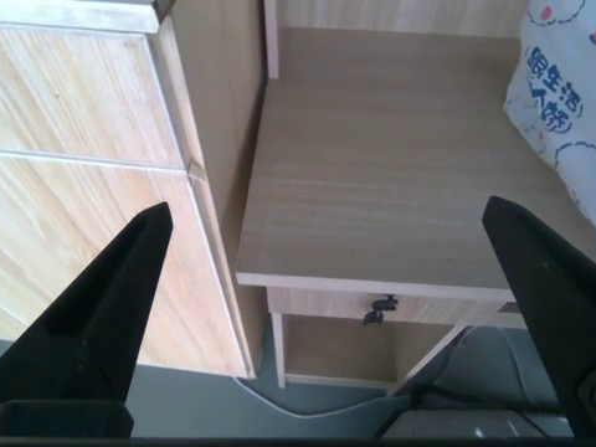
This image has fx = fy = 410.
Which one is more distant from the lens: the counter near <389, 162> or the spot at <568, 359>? Probably the counter near <389, 162>.
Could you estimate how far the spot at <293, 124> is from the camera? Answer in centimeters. 53.8 cm from the camera.
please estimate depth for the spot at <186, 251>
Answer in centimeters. I'd estimate 46.4 cm.
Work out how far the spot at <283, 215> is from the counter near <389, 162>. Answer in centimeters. That's roughly 15.2 cm.
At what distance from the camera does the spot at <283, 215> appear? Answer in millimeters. 455 mm from the camera.
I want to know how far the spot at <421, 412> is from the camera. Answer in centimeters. About 97.5 cm.
